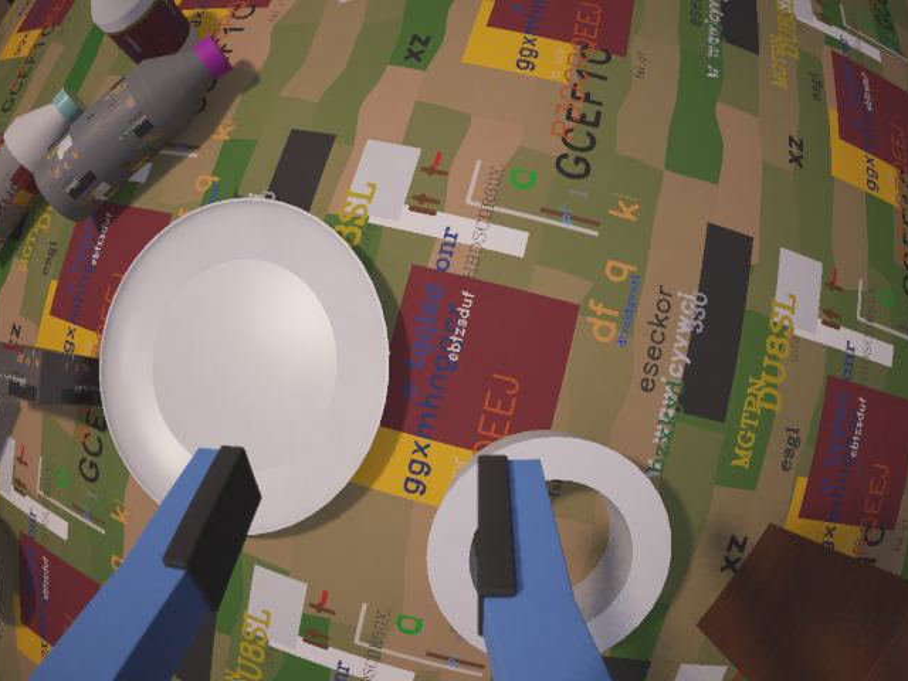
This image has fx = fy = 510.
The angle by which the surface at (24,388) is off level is 0°.
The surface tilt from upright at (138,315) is 69°.
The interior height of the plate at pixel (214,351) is 0.017 metres.
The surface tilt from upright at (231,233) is 69°.
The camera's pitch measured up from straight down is 7°.
